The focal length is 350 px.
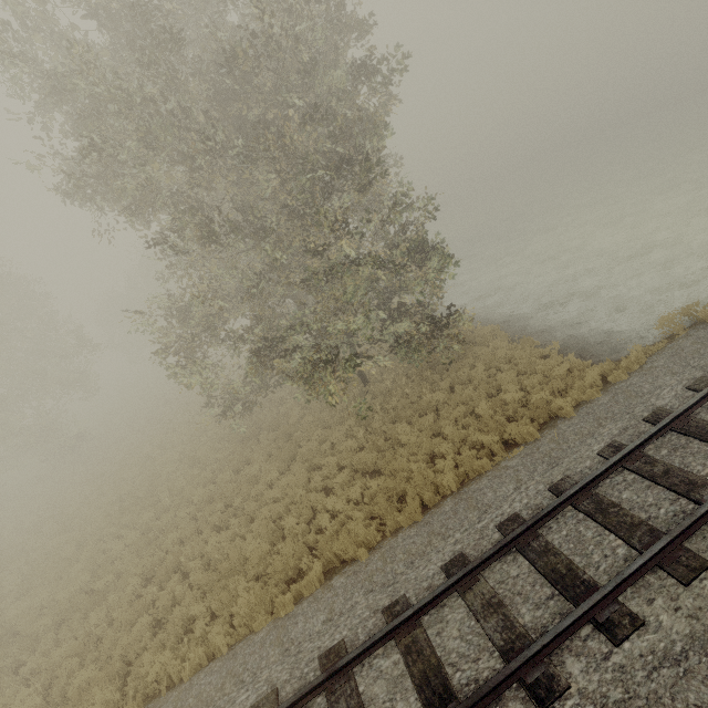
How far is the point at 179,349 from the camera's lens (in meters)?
13.7

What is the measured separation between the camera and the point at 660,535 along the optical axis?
5.85m

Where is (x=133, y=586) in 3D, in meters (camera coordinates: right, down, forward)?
(-7.13, 7.52, 11.44)

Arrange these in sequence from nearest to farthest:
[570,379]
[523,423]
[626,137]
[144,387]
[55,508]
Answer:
[523,423] < [570,379] < [55,508] < [144,387] < [626,137]

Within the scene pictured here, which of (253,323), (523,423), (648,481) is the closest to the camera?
(648,481)

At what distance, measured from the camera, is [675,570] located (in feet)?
17.7

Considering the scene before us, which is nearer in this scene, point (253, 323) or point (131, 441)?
point (253, 323)

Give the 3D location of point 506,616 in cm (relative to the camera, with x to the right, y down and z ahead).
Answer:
(250, 431, 581)

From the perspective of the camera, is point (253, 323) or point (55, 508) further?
point (55, 508)

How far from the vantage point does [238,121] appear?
10328mm

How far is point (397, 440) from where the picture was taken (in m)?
12.2

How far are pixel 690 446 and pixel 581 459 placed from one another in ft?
6.24

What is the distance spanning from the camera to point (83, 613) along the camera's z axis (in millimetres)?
11164

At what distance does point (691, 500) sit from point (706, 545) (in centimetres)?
83

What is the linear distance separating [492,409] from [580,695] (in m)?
7.11

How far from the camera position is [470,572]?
21.7 ft

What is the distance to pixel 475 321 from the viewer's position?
1845 centimetres

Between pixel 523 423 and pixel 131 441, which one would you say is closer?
pixel 523 423

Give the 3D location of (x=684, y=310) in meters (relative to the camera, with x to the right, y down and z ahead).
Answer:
(9.99, -1.32, 10.71)

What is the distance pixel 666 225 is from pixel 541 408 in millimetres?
17150

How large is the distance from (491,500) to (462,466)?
158 cm

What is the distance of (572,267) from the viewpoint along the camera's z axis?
19.7 meters
